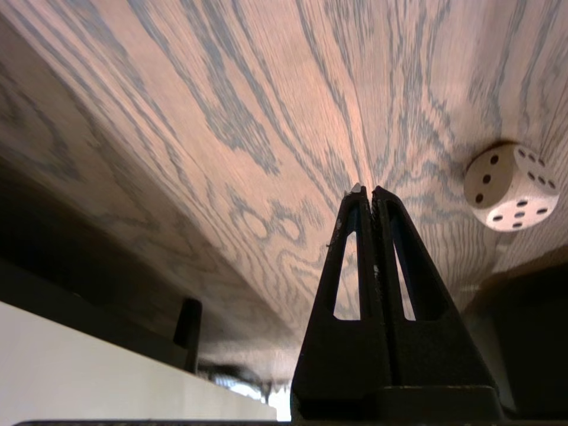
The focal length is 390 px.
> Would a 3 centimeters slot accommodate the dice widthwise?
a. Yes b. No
b
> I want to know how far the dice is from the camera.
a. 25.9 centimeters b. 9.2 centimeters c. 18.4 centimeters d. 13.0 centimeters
a
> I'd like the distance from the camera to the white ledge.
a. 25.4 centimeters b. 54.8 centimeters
a
